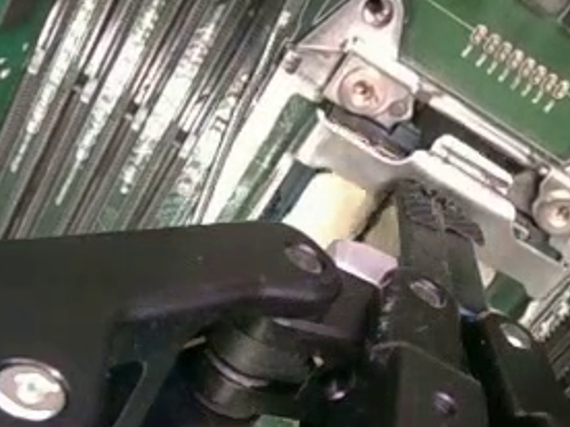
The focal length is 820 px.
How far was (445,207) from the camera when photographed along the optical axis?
157 mm

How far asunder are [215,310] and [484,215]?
0.256ft

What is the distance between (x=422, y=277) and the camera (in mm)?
125

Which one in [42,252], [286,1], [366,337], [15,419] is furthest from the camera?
[286,1]

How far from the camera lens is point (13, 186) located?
16.9 cm

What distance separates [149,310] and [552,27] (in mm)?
97

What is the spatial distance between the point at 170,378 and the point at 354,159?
0.212 feet

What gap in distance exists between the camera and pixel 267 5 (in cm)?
15.0

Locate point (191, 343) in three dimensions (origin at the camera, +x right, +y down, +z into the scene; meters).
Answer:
(-0.012, 0.017, 0.108)

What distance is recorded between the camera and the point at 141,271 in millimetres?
94

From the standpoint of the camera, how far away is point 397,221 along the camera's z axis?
0.474 feet

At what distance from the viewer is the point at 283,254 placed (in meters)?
0.11

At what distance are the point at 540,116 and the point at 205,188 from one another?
0.07 meters

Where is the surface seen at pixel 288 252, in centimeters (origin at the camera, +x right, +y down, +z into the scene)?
(0.1, 0.6, 11.5)

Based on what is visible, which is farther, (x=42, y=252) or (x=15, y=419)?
(x=42, y=252)

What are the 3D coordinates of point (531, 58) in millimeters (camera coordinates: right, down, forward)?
(46, -29, 151)

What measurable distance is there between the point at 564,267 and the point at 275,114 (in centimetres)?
6.7

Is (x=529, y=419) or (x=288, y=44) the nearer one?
(x=529, y=419)

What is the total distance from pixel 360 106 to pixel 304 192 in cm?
2.1

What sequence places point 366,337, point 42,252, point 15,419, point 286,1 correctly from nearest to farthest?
point 15,419 → point 42,252 → point 366,337 → point 286,1

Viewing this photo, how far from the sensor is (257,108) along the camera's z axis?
159 millimetres

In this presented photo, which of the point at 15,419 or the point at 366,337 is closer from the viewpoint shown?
the point at 15,419

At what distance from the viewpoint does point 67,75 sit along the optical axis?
15.8cm
